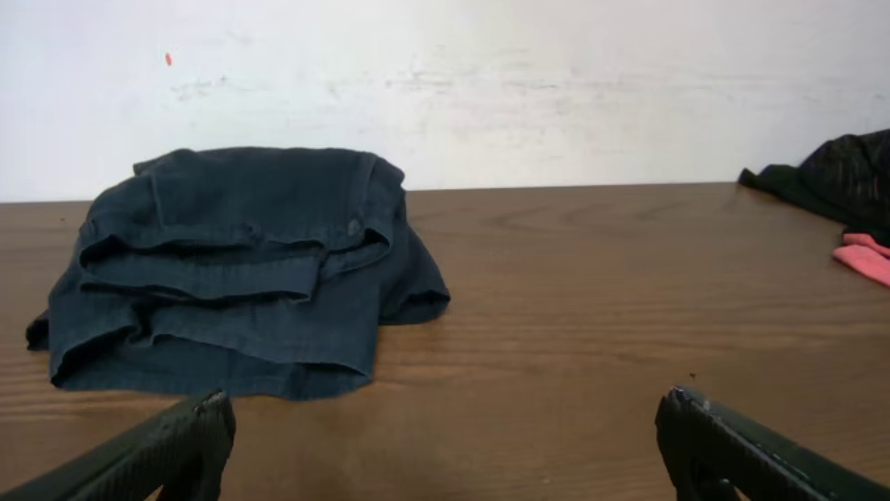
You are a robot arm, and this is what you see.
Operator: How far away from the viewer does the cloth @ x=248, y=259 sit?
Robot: Roughly 363 mm.
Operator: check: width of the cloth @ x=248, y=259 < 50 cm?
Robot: Yes.
